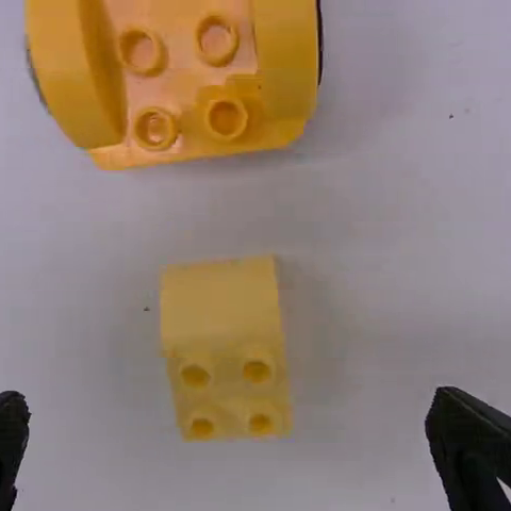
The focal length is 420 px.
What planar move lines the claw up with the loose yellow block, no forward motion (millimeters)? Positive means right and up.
[-2, 5]
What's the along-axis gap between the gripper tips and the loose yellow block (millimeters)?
18
